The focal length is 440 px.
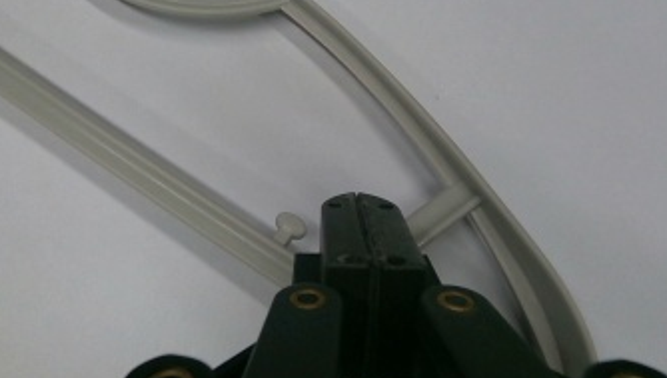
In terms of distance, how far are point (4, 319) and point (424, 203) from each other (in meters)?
0.134

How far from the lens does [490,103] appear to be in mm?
167

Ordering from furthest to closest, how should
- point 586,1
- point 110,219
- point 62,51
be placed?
point 586,1 > point 62,51 > point 110,219

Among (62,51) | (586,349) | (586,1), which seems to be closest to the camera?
(586,349)

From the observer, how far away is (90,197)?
0.457ft

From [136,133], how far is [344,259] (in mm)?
103

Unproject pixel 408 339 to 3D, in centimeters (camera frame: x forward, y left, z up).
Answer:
(7.9, -1.4, -2.7)

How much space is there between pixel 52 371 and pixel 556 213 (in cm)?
16.6

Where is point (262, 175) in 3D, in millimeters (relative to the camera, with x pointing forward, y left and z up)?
(148, 24, 5)

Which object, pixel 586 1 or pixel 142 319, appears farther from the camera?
pixel 586 1

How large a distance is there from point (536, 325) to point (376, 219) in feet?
0.206

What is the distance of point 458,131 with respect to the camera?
162 millimetres

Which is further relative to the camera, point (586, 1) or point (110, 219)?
point (586, 1)

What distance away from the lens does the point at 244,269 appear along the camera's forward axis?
0.123 metres

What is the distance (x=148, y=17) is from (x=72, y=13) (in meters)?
0.029

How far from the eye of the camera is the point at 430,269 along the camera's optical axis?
0.085 m

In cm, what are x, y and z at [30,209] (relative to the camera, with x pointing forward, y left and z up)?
(13.6, 9.9, -0.7)

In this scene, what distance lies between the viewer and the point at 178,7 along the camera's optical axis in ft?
0.547

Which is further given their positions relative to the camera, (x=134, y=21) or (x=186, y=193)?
(x=134, y=21)

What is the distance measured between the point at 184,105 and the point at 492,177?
113 mm

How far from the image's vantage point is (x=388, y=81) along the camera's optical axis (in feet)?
0.531

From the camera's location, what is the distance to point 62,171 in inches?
5.56

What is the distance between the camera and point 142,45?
16.2cm
